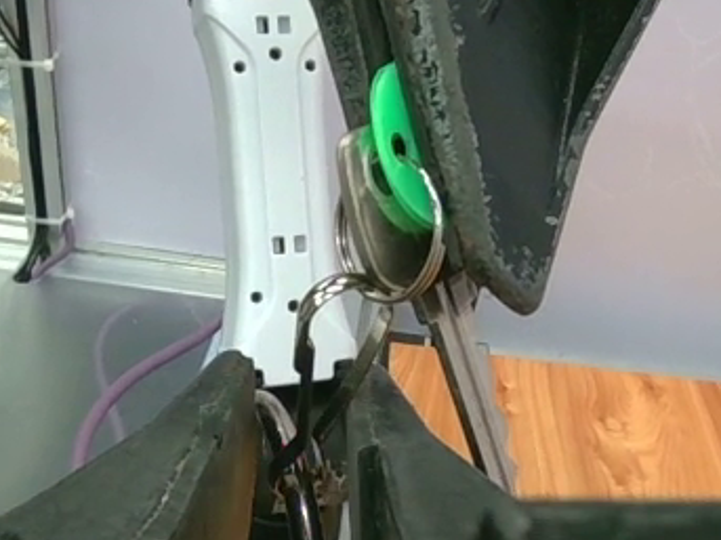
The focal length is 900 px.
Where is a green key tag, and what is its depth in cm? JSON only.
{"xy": [408, 213], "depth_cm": 10.8}
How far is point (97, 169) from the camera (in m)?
0.764
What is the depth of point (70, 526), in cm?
7.8
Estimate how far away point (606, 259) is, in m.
0.746
